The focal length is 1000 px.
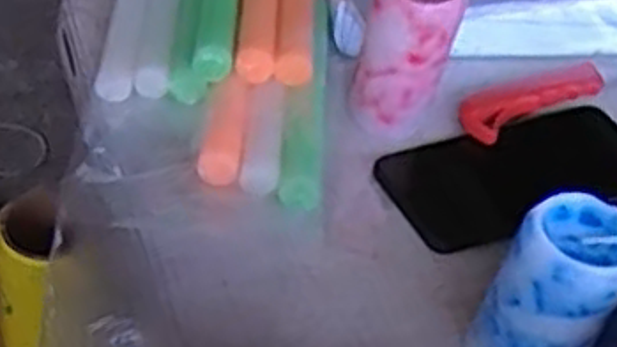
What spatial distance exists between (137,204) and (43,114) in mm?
1205

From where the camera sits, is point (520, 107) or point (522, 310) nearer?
point (522, 310)

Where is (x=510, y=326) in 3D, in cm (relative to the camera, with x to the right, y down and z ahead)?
(9.1, 7.0, 47.4)

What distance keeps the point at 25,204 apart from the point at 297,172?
39.5cm

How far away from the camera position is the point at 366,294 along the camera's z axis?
0.527m

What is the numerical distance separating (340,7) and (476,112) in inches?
4.40

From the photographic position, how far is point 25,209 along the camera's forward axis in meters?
0.870

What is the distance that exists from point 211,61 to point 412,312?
0.624ft

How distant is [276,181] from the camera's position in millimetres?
559

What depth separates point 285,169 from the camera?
56.3cm

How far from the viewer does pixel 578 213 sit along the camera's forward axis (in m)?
0.466

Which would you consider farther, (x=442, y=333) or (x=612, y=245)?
(x=442, y=333)

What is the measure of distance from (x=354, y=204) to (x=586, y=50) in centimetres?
23.2

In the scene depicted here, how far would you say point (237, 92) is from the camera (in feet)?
1.976

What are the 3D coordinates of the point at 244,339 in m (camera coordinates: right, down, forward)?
(-0.032, 0.082, 0.496)

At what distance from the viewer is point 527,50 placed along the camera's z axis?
69.7 cm

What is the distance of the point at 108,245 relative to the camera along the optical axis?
0.522 m

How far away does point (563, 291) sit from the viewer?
0.445 m

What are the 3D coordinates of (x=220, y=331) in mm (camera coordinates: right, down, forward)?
(-44, 79, 498)

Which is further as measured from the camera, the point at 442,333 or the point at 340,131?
the point at 340,131

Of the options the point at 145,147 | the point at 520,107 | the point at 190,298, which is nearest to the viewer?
the point at 190,298

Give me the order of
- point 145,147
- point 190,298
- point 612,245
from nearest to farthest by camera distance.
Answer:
1. point 612,245
2. point 190,298
3. point 145,147

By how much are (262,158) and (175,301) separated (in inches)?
3.99
